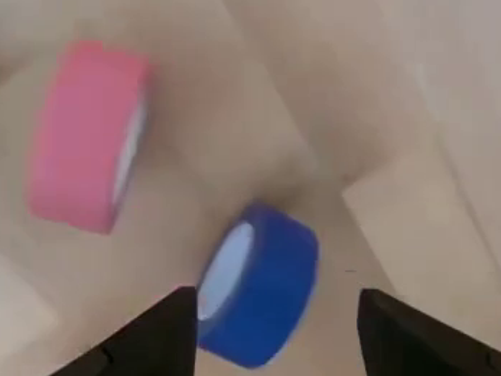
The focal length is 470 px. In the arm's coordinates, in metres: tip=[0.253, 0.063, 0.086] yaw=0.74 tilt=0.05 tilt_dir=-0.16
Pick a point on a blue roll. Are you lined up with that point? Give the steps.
Blue roll: at (259, 275)
Going straight down, the gripper lands at: (265, 225)
Error right in the picture: about -0.004 m
Error up in the picture: about -0.011 m
Picture right, in the arm's axes = (cos(yaw), sin(yaw)) = (cos(0.74), sin(0.74)) = (0.738, 0.674)
Picture up, in the arm's axes = (-sin(yaw), cos(yaw)) = (-0.674, 0.738)
Move = error right * picture right + error up * picture up = -0.004 * (0.738, 0.674) + (-0.011) * (-0.674, 0.738) = (0.004, -0.011) m
Target = tip + move = (0.253, 0.063) + (0.004, -0.011) = (0.257, 0.052) m
Length of the move = sqrt(0.004^2 + (-0.011)^2) = 0.012 m
Lined up (within 0.02 m)? 0.012 < 0.02, so yes
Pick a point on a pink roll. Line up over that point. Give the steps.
Pink roll: at (91, 120)
Going straight down, the gripper lands at: (265, 225)
Error right in the picture: about -0.050 m
Error up in the picture: about 0.037 m
Picture right, in the arm's axes = (cos(yaw), sin(yaw)) = (cos(0.74), sin(0.74)) = (0.738, 0.674)
Picture up, in the arm's axes = (-sin(yaw), cos(yaw)) = (-0.674, 0.738)
Move = error right * picture right + error up * picture up = -0.050 * (0.738, 0.674) + 0.037 * (-0.674, 0.738) = (-0.062, -0.006) m
Target = tip + move = (0.253, 0.063) + (-0.062, -0.006) = (0.191, 0.057) m
Length of the move = sqrt((-0.062)^2 + (-0.006)^2) = 0.062 m
Lined up already (within 0.02 m)? 0.062 >= 0.02, so no
